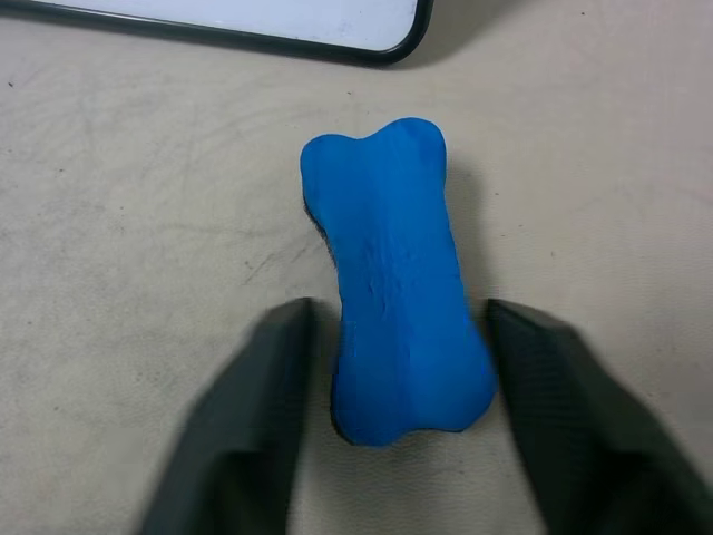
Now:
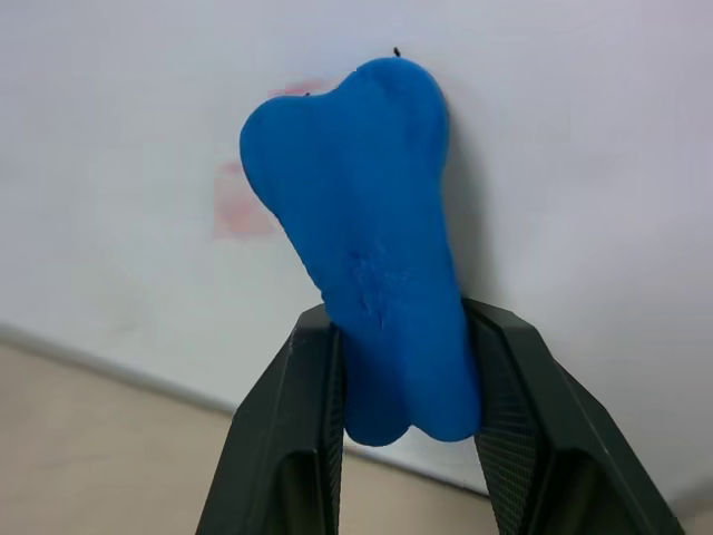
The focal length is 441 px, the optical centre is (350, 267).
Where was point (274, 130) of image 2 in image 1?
moved
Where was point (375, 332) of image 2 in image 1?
moved
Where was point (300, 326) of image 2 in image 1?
on the gripper
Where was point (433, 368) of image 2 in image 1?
moved
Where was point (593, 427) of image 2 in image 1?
on the gripper
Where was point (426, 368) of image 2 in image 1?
moved
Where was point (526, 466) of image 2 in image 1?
on the gripper
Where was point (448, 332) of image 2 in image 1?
moved
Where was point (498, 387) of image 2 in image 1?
on the gripper
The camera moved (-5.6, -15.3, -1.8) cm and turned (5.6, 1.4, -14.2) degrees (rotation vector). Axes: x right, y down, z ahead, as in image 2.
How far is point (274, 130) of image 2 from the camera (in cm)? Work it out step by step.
Match in image 1: it moved, so can't triangulate
Depth by eye ≈ 7.6 cm
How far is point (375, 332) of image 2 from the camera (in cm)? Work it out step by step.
Match in image 1: it moved, so can't triangulate
Depth by eye ≈ 8.0 cm
